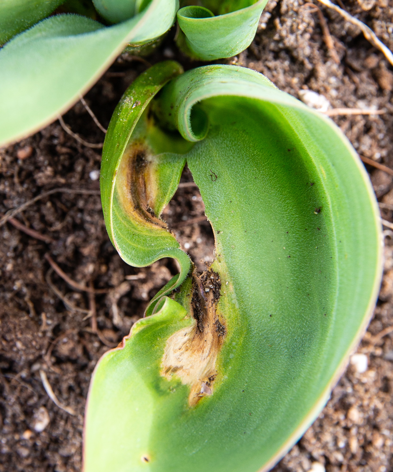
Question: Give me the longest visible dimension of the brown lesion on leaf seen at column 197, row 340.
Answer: Around 2.7 cm.

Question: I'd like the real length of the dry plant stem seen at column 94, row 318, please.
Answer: Around 1.8 cm.

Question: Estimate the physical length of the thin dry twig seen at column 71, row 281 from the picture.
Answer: Around 1.8 cm.

